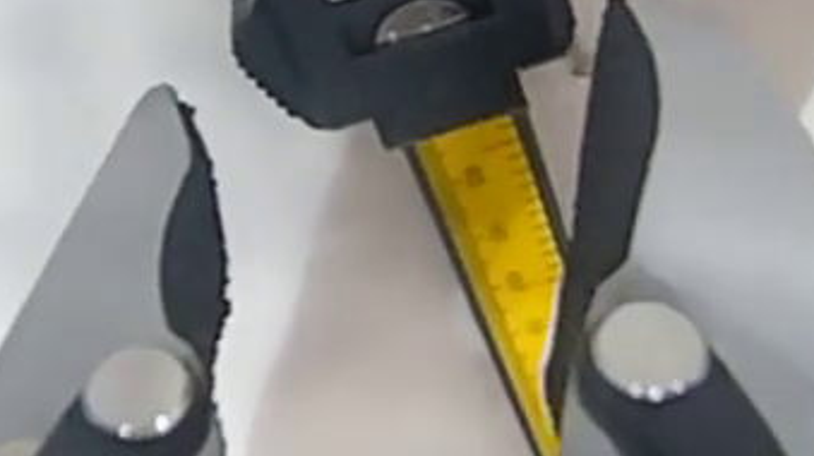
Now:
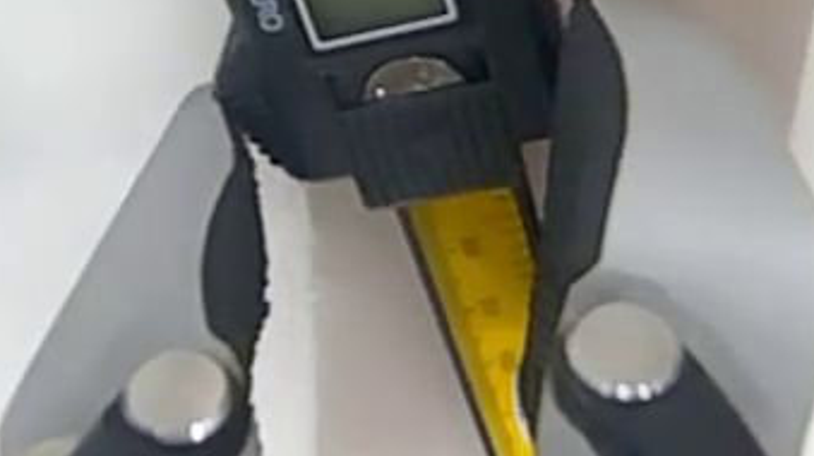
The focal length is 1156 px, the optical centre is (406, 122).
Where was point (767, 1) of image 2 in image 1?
[801, 41]
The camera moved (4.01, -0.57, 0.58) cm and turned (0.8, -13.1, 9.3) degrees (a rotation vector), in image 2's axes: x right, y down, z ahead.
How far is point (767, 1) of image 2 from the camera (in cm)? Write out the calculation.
In image 1: (801, 41)
Lens distortion: small
Without the rotation = (801, 41) rotated by (-0.8, 13.1, -9.3) degrees = (1105, -44)
Shift in x = 1105 - 767 = 338 px
Pixels from centre = 1105 - 406 = 699 px
Depth = (focal length * move right - pixels from centre * move ahead) / shift = (1156 * 4.01 - 699 * 0.58) / 338 = (4635.56 - 405.42) / 338 = 4230.14 / 338 = 12.5 cm
